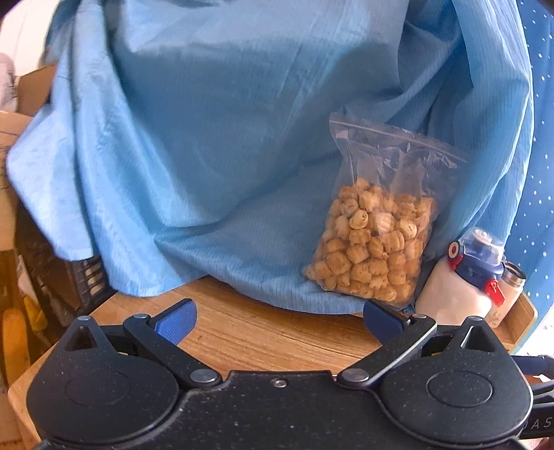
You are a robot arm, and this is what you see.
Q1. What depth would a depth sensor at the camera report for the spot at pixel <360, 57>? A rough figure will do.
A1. 23 cm.

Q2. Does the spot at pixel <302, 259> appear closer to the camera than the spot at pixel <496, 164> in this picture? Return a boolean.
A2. False

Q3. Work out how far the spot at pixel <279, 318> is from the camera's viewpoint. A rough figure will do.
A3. 41 cm.

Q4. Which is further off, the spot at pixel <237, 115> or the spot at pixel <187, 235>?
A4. The spot at pixel <187, 235>.

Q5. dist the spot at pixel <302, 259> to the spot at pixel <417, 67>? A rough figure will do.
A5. 34 cm.

